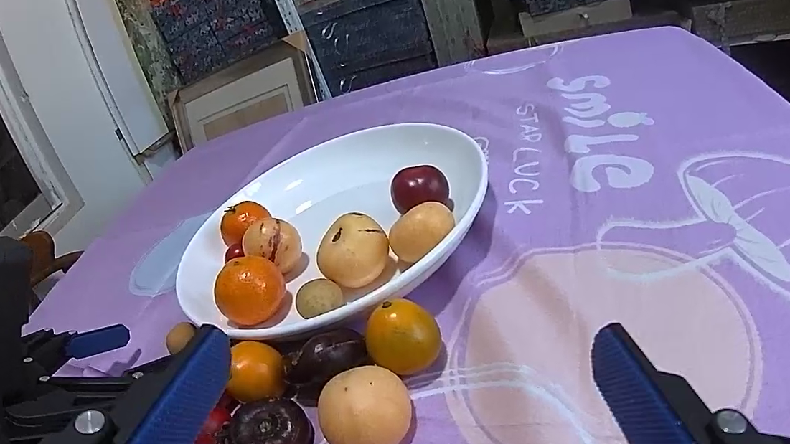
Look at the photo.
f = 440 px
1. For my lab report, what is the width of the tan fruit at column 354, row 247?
43mm
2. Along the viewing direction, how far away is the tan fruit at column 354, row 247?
259mm
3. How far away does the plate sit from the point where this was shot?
422mm
